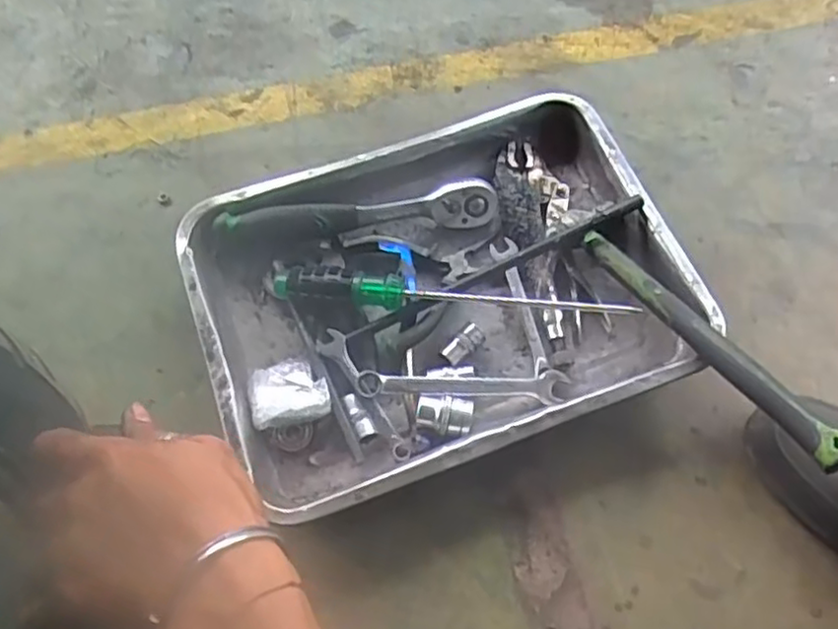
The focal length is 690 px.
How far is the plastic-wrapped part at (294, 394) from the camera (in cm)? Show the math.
Edge pixels: (249, 401), (328, 386)
True size ≈ 6.5 cm
Size in the image = √((328 - 249)² + (401 - 386)²) = 80 px
Distance from the camera = focal length · true size / size in the image = 690 · 6.5 / 80 = 56.1 cm
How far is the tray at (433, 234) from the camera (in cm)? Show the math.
Edge pixels: (209, 381), (658, 209)
True size ≈ 41.1 cm
Size in the image = √((658 - 209)² + (381 - 209)²) = 481 px
Distance from the camera = focal length · true size / size in the image = 690 · 41.1 / 481 = 59.0 cm
